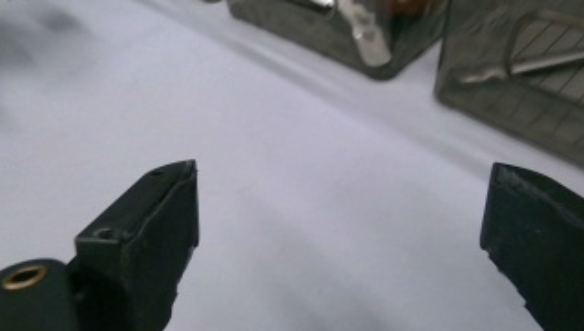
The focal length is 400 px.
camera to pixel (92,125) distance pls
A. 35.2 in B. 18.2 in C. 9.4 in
C
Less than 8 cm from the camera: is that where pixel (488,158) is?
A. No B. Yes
A
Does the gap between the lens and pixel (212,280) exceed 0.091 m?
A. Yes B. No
A
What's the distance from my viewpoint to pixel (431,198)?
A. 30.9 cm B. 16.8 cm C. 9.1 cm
B
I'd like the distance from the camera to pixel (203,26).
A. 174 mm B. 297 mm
B
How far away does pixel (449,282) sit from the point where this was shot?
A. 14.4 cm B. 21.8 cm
A
